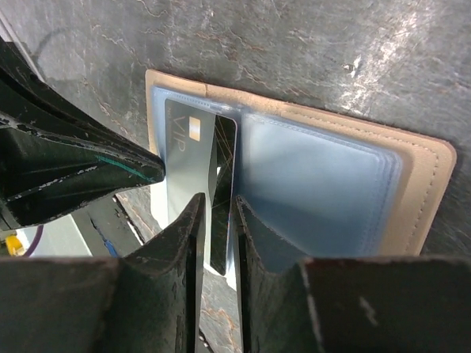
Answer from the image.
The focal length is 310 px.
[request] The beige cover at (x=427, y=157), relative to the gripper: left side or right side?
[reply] right
